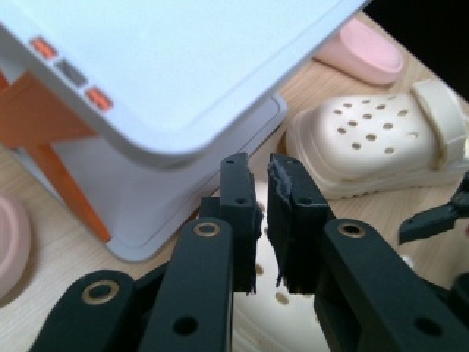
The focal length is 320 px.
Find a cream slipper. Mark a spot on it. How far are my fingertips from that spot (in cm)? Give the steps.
Where the fingertips would meet: pixel (255, 181), depth: about 11.2 cm
Cream slipper: pixel (374, 143), depth: about 29.3 cm
Ahead = object depth - fingertip depth = 29.3 - 11.2 = 18.1 cm
Right of the fingertips: about 12.6 cm
Down from the fingertips: about -3.3 cm
Total distance = sqrt(ahead^2 + right^2 + down^2) = sqrt(18.1^2 + 12.6^2 + (-3.3)^2) = 22.3 cm
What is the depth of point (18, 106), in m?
0.156
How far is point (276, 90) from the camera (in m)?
0.141
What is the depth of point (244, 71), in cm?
13.4
